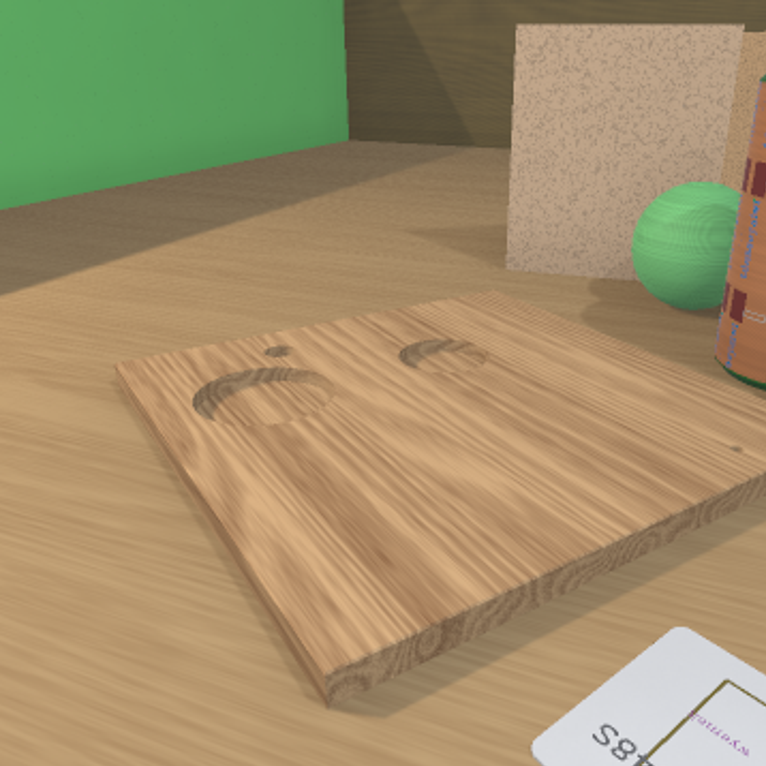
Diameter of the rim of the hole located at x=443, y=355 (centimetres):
4 cm
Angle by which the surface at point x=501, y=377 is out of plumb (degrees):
90°
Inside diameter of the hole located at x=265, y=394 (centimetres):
5 cm
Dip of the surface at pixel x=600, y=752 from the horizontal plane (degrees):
0°
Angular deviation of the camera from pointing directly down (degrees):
66°
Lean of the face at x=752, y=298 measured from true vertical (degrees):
0°
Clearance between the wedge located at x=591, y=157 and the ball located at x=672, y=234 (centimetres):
1 cm
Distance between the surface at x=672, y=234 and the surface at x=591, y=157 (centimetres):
9 cm
